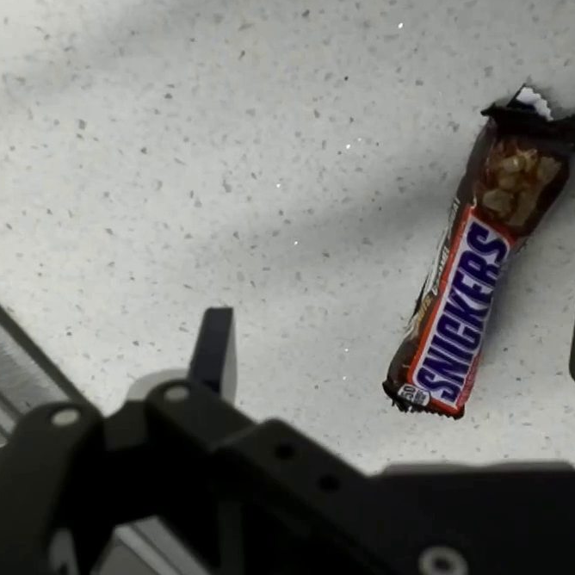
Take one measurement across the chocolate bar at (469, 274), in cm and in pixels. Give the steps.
Physical size ~ 12.5 cm
Opposite edges: (413, 410), (543, 99)
Apparent size = sqrt((543 - 413)**2 + (410 - 99)**2) = 337 px
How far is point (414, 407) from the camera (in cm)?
25.1
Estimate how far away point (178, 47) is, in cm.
19.7
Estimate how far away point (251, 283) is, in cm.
24.6
